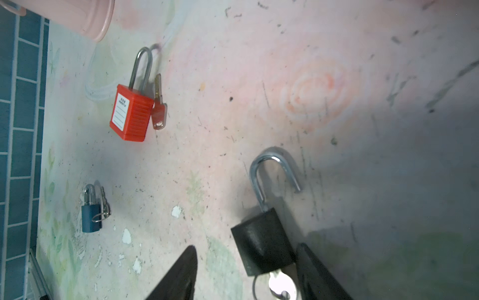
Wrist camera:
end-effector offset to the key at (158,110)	left 8.3 cm, up 5.0 cm, forward 11.0 cm
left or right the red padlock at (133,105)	left
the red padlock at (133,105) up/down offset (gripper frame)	up 5.6 cm
